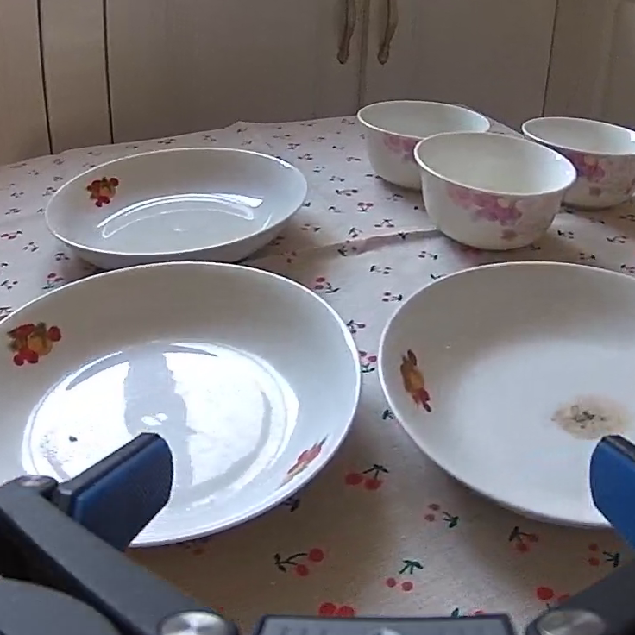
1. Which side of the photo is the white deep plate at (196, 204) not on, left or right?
right
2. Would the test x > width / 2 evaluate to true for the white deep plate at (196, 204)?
no
